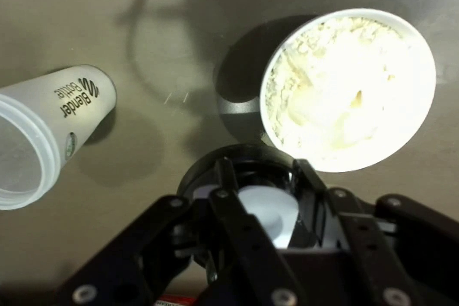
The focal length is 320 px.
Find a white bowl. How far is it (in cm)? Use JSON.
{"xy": [406, 113], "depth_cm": 31.8}
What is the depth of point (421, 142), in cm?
39.8
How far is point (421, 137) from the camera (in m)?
0.396
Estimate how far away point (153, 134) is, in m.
0.420
